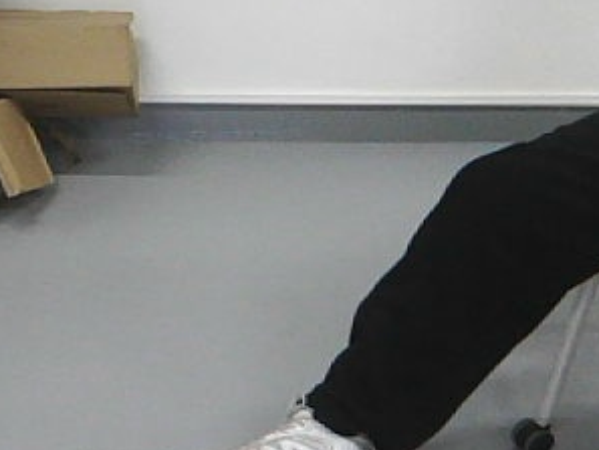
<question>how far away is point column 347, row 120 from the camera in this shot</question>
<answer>roughly 2.64 m</answer>
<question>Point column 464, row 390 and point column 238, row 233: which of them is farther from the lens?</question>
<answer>point column 238, row 233</answer>
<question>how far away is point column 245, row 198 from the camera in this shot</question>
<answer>roughly 2.34 m</answer>
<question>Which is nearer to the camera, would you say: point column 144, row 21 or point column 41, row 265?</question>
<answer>point column 41, row 265</answer>
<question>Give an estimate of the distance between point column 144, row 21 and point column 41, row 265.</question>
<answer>roughly 0.77 m</answer>
